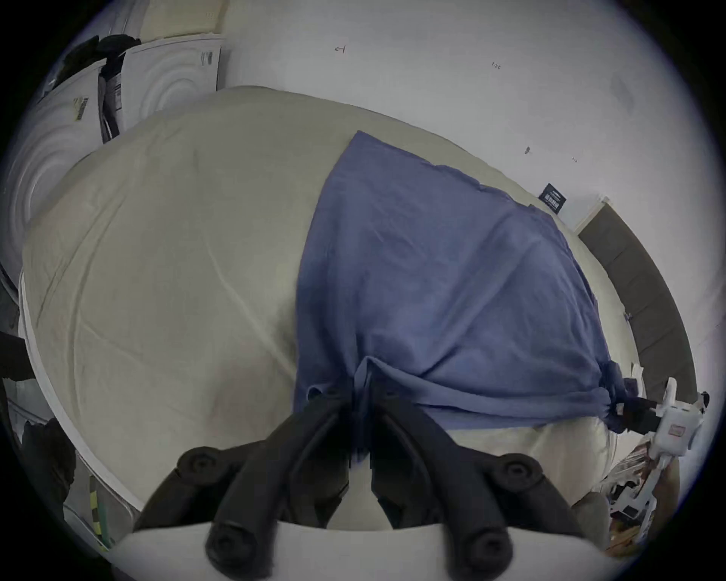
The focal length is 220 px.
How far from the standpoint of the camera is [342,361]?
13.3cm

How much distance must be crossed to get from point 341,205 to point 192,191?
172mm

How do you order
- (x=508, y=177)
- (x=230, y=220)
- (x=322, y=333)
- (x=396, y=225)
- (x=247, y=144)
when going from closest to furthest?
(x=322, y=333), (x=230, y=220), (x=396, y=225), (x=247, y=144), (x=508, y=177)

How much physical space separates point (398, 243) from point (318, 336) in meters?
0.116

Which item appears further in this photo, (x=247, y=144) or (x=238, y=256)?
(x=247, y=144)

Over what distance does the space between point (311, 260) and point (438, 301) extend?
0.361 feet

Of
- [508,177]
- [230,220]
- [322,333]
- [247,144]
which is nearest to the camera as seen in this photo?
[322,333]

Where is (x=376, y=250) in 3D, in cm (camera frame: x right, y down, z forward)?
(1.2, -3.6, 18.9)

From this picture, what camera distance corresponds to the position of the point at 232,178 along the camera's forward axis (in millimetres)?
197

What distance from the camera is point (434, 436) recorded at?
6.3 centimetres

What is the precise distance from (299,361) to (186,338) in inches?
3.25

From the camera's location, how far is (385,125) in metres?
0.543

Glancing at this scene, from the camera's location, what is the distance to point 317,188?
0.724ft

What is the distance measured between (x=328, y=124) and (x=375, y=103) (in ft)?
1.953

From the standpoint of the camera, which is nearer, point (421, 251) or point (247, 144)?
point (421, 251)

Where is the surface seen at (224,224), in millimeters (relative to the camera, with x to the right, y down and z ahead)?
(-125, -60, 163)

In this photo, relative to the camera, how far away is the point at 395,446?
6.6 cm

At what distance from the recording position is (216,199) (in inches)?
6.89

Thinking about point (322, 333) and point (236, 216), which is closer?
point (322, 333)

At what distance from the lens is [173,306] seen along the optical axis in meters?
0.116

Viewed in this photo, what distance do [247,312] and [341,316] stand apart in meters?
0.066

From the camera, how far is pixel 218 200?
0.574 feet

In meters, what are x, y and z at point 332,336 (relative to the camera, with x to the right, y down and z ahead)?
(-0.020, 0.031, 0.141)
